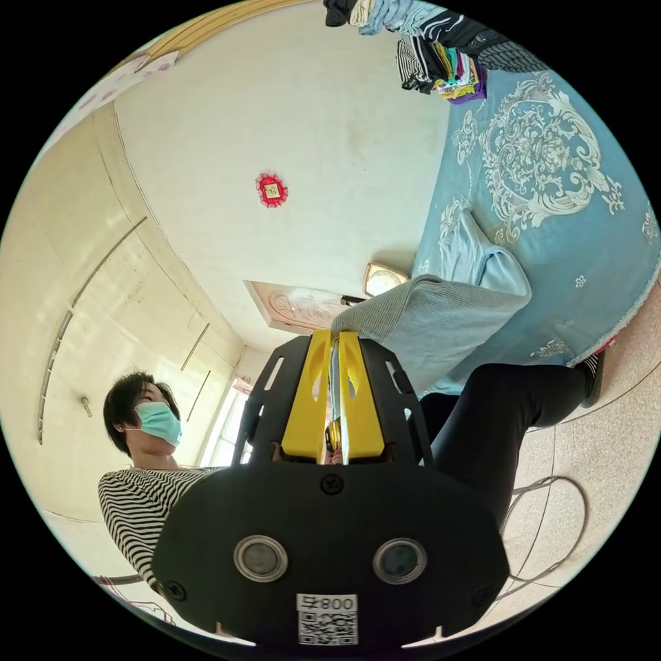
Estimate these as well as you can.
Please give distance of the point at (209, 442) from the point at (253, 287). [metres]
3.49

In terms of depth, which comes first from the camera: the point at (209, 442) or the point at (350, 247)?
point at (350, 247)

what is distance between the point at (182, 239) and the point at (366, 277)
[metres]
2.32

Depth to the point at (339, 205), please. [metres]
1.18

